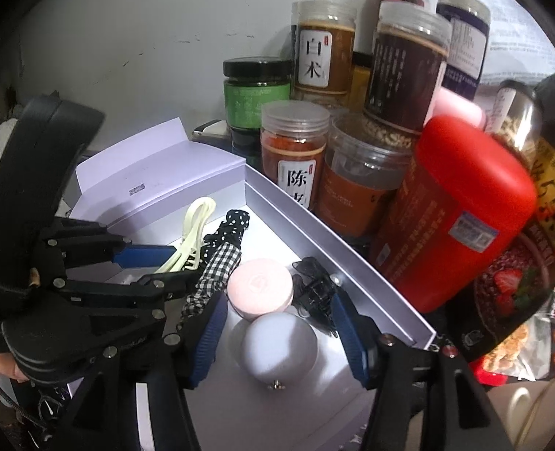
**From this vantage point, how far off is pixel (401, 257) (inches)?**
Roughly 6 inches

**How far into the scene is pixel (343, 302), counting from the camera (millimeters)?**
Roughly 104 millimeters

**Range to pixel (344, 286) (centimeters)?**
Roughly 17 centimeters

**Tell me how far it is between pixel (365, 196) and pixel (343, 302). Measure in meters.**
Roughly 0.11 meters

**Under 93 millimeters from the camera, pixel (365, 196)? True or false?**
False

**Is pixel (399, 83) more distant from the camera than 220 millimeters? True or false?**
False

